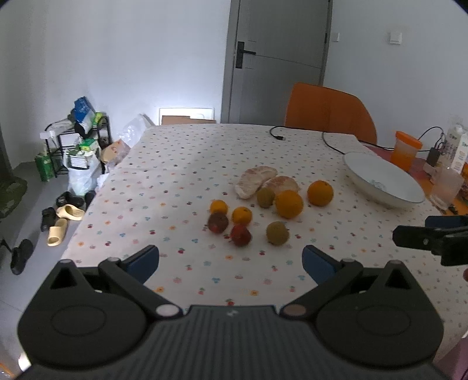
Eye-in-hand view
Is the claim 'the red fruit @ (241, 236) is nearer the camera than the orange cup' false?
No.

If I poke the right side of the red fruit @ (241, 236), as seen in the image, does it move closer to the orange cup?
No.

First claim: the red fruit @ (241, 236) is nearer the camera than the orange cup. Second claim: the orange cup is nearer the camera than the red fruit @ (241, 236). Which is true, the first claim or the second claim?
The first claim.

When the wrist drifts left in the image from above the orange cup, is it going away from or toward the red fruit @ (241, 236)?
Toward.

Is the left half of the image free of the part of the dotted cloth @ (156, 198)?
No.

